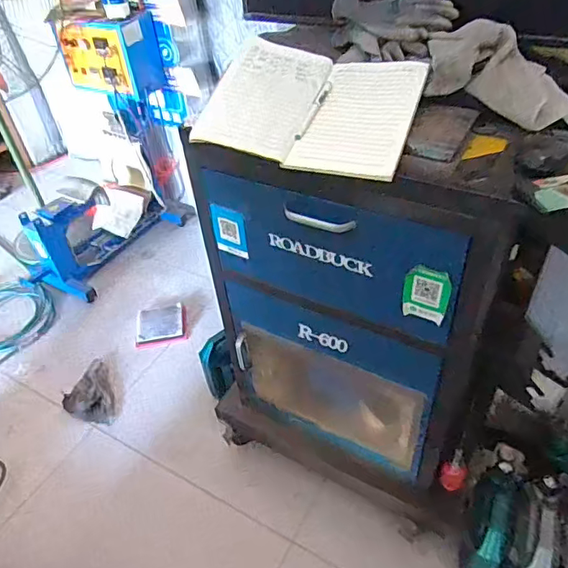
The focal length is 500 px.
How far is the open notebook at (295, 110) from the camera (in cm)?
83.9
